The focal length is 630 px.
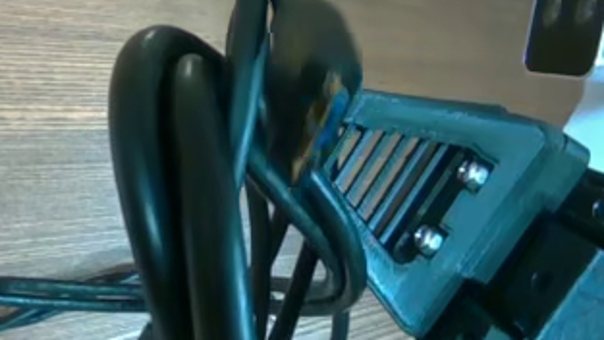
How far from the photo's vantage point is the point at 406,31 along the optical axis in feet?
1.820

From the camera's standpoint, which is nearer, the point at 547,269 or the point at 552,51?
the point at 547,269

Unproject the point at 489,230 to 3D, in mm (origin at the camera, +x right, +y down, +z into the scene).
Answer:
(48, 16, 166)

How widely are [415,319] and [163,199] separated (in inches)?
4.60

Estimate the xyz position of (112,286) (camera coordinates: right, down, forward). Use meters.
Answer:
(-0.106, 0.065, 0.339)

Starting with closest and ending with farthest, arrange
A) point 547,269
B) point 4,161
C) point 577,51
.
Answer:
point 547,269
point 577,51
point 4,161

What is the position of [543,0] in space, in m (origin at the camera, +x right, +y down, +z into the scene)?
(0.075, -0.053, 0.206)

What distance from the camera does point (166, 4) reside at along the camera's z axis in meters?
0.389

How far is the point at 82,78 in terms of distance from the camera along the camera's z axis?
0.344 meters

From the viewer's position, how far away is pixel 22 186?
0.314m

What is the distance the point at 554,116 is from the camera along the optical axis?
719 millimetres

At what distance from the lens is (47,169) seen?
32.5cm

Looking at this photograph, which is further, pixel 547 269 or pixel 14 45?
pixel 14 45

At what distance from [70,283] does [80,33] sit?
14.0cm

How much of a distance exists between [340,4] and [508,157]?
1.174 feet

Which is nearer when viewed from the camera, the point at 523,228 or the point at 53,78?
the point at 523,228

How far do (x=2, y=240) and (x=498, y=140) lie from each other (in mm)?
248

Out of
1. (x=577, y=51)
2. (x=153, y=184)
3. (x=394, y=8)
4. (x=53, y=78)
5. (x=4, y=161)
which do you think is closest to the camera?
(x=153, y=184)

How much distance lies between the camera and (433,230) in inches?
6.68

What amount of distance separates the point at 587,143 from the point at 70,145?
0.836 ft

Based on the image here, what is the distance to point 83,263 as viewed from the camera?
13.06 inches

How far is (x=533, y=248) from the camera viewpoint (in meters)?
0.166

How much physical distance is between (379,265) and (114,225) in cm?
21.7
